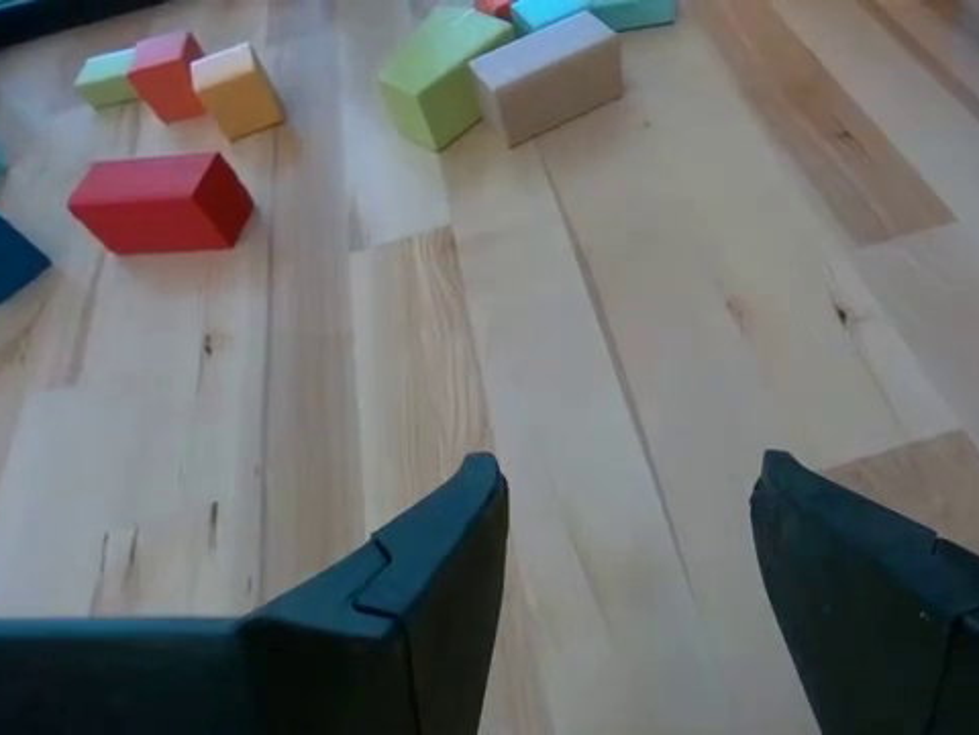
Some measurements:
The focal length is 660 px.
[request] With pixel x increasing to the right, is the image centre's x minus the red block at (x=160, y=205)'s x-coordinate negative or positive?
[reply] positive
[request] With image rows numbered from the top starting at zero, is the row number of the red block at (x=160, y=205) larger than that of the beige block at (x=549, y=78)?
[reply] yes
[request] After rotating the image 180 degrees, is the beige block at (x=549, y=78) on the right or left of the red block at (x=160, y=205)?
[reply] left
[request] Does a band rising from the image's bottom edge touch the beige block at (x=549, y=78) before it touches the red block at (x=160, y=205)?
[reply] no
